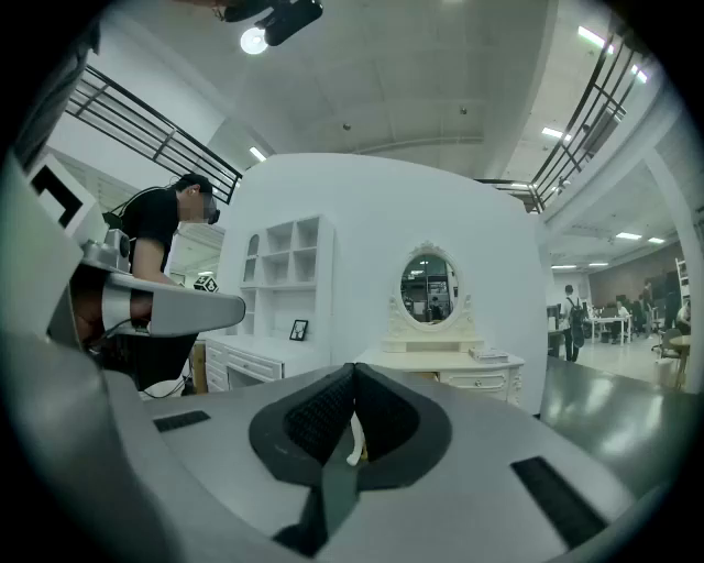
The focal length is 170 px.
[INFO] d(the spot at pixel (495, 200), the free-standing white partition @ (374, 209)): 115.2cm.
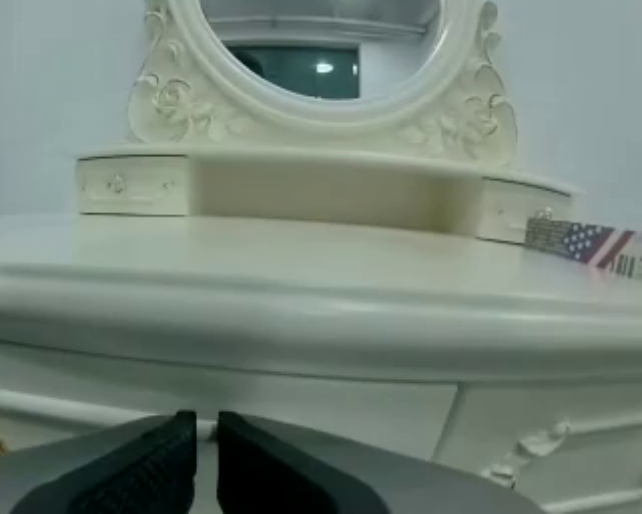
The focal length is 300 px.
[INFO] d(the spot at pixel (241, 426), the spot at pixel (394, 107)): 49.9cm.
